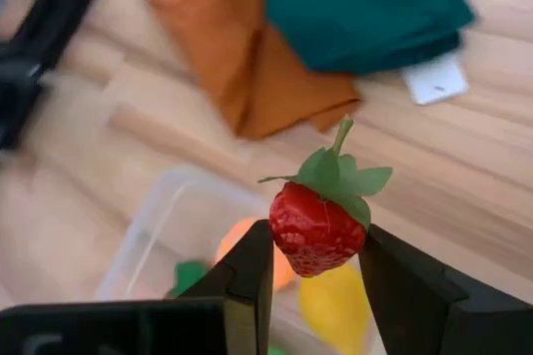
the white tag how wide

around 3.7 cm

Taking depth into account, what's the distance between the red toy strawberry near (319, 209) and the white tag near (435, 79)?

around 19.0 cm

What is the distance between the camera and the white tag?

around 23.3 cm

